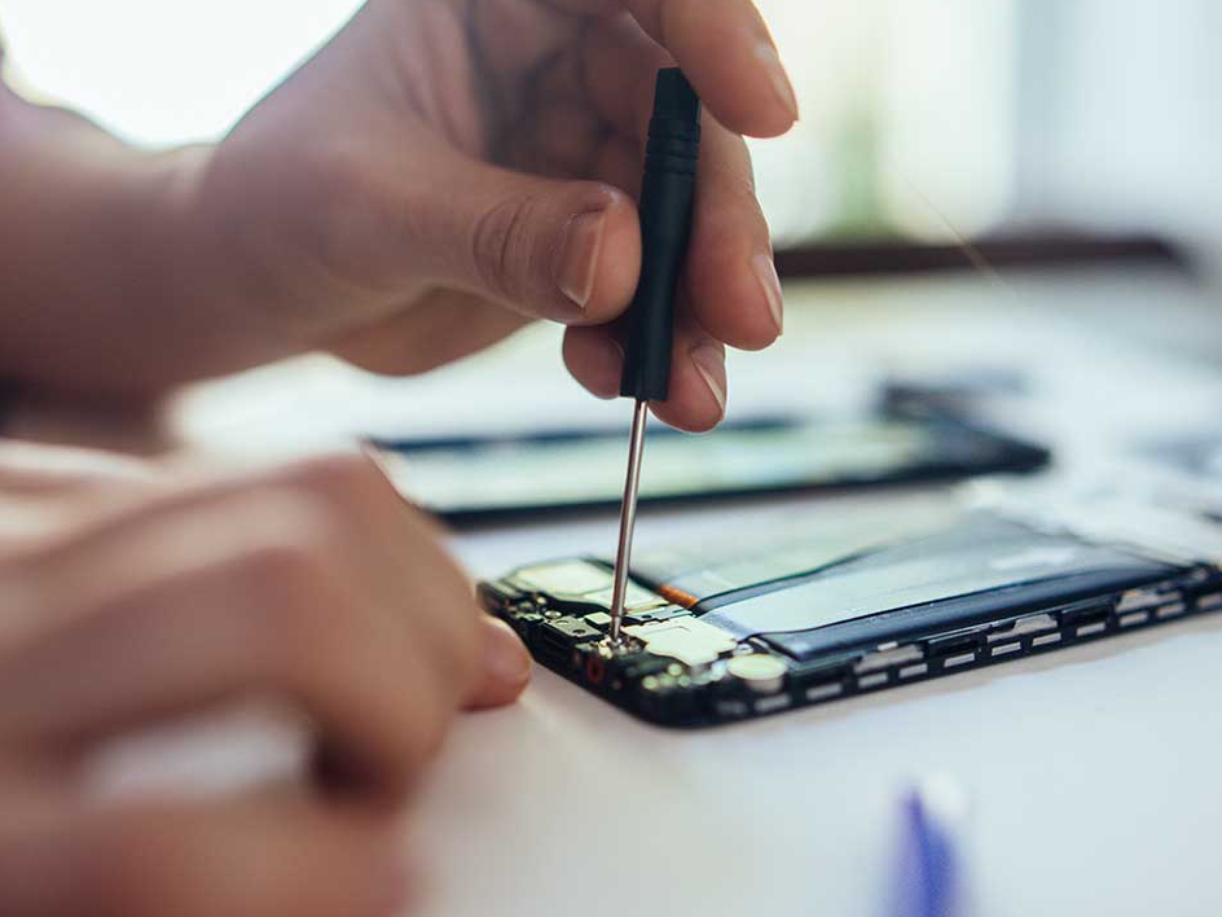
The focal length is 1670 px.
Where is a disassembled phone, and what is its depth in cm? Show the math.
Location: (691, 464)
Edge pixels: (394, 477), (1041, 450)
Size in the image = √((1041 − 394)² + (477 − 450)²) = 648 px
True size ≈ 12.3 cm
Depth = focal length × true size / size in the image = 1670 × 12.3 / 648 = 31.7 cm
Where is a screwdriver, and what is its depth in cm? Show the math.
Location: (658, 286)
Edge pixels: (615, 640), (681, 71)
Size in the image = √((681 − 615)² + (640 − 71)²) = 573 px
True size ≈ 8.0 cm
Depth = focal length × true size / size in the image = 1670 × 8.0 / 573 = 23.3 cm
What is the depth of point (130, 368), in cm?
35.0
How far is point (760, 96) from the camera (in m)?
0.232
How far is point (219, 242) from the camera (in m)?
0.312
